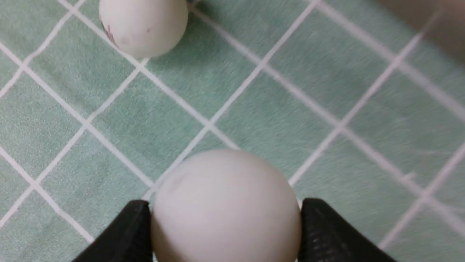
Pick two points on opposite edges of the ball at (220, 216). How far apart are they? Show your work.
Actual span ≈ 3.8 cm
Endpoints: (151, 216), (300, 216)
Span in the image = 300 − 151 = 149 px
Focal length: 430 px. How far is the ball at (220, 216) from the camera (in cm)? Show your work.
Depth = focal length × actual span ÷ span in the image = 430 × 3.8 ÷ 149 = 11.0 cm
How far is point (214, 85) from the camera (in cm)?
23.5
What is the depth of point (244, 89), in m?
0.23
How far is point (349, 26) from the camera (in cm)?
23.2
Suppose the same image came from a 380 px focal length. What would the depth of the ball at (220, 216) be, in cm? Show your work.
Depth = focal length × actual span ÷ span in the image = 380 × 3.8 ÷ 149 = 9.7 cm
